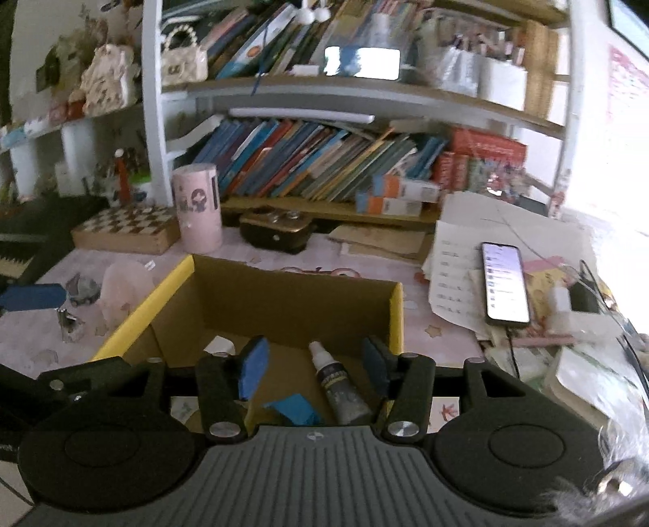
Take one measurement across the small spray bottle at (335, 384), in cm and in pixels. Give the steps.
Physical span: about 3.0 cm
Endpoints: (323, 393), (349, 376)
Apparent span = sqrt((349 - 323)^2 + (393 - 376)^2) = 31 px
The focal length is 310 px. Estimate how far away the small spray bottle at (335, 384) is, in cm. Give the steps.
Distance = focal length * physical span / apparent span = 310 * 3.0 / 31 = 30.0 cm
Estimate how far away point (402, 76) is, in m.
0.482
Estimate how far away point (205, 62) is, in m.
0.514
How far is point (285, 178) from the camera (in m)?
0.685
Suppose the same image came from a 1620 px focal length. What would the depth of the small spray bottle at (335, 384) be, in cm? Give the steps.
Distance = focal length * physical span / apparent span = 1620 * 3.0 / 31 = 156.8 cm
